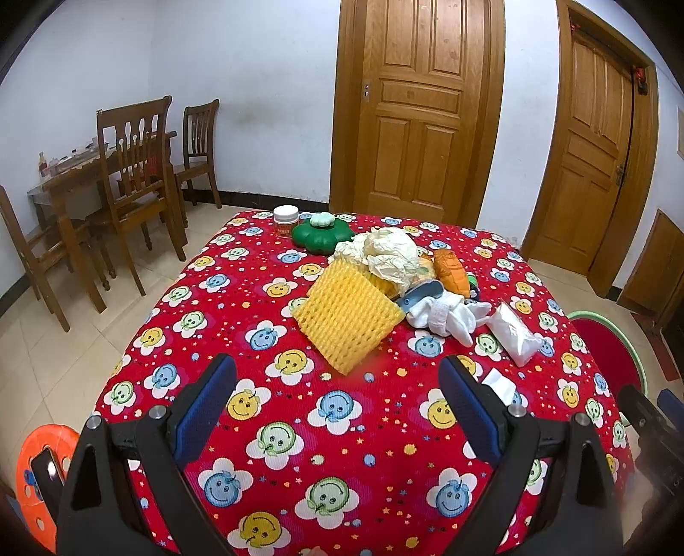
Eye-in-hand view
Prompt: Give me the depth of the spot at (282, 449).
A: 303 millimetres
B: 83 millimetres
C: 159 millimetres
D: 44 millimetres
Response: C

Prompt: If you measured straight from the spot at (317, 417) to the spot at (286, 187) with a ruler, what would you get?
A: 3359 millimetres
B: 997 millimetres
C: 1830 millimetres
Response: C

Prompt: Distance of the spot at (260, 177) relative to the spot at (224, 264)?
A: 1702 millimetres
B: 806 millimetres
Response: A

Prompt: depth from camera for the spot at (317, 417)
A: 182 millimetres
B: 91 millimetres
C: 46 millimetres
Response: A

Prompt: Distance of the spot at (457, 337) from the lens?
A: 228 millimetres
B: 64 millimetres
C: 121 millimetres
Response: A

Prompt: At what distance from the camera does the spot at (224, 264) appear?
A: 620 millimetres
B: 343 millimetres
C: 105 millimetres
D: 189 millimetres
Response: B

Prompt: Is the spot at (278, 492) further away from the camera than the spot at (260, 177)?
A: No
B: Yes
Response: A

